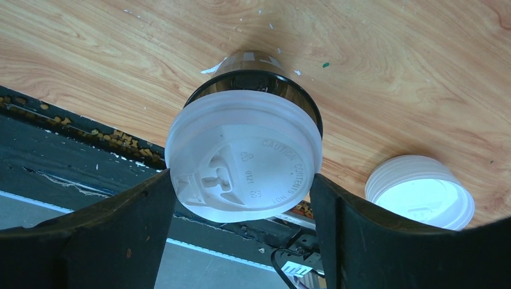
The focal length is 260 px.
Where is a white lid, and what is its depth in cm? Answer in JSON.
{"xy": [243, 146], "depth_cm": 12.0}
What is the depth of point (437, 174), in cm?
24.8
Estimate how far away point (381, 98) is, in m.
0.247
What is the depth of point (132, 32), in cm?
21.3
